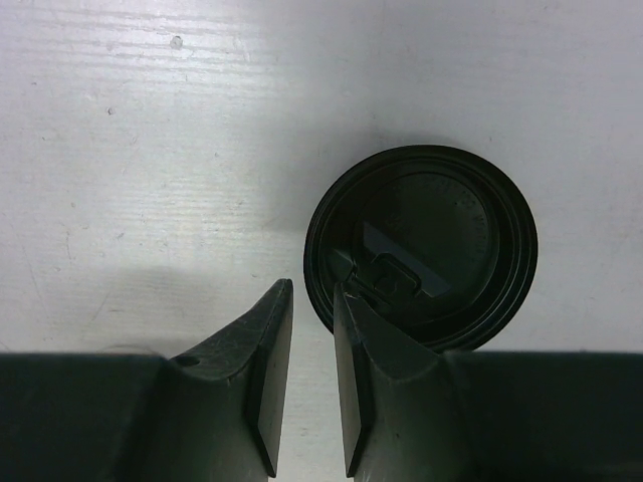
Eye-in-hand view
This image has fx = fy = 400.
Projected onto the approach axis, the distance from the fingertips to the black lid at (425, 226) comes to 0.03m.
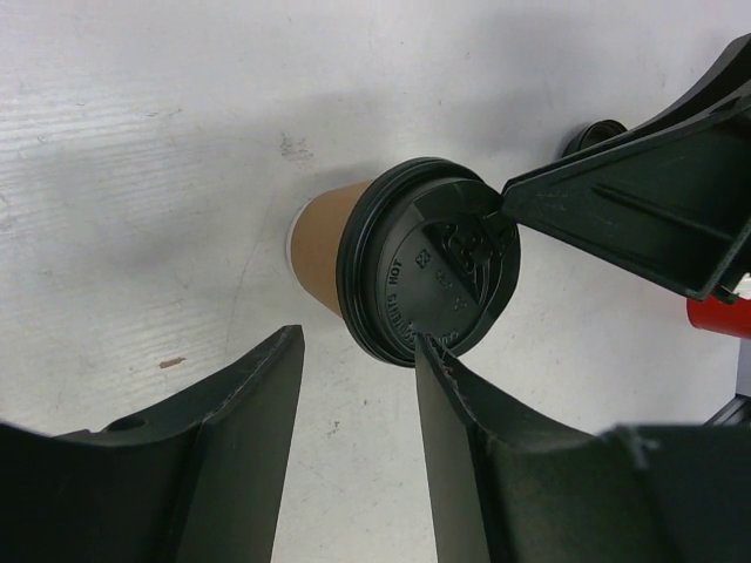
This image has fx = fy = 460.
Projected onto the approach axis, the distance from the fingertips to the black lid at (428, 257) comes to 0.04m.
